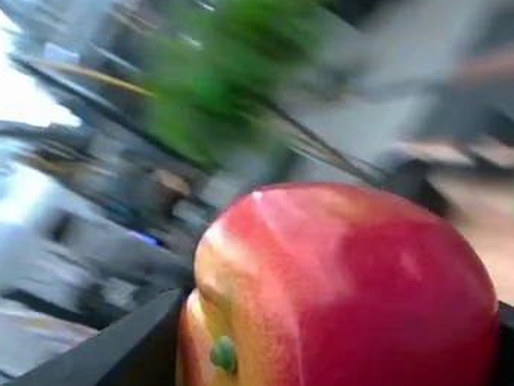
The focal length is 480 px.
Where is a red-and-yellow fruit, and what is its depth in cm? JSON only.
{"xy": [340, 333], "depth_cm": 7.2}
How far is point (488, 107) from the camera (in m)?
2.313
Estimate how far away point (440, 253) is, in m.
0.083
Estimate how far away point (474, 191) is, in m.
0.643
